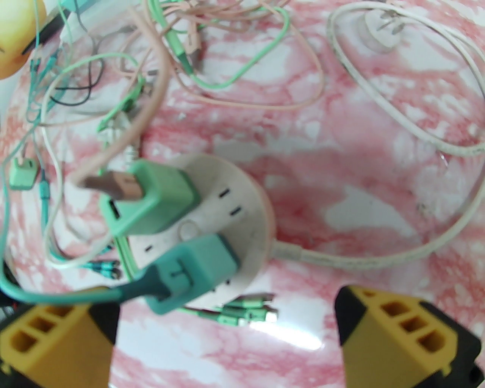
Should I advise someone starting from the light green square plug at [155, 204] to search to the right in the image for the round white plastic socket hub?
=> Yes.
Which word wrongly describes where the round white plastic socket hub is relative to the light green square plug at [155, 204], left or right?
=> Left.
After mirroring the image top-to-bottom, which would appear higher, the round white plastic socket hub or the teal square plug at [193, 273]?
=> The teal square plug.
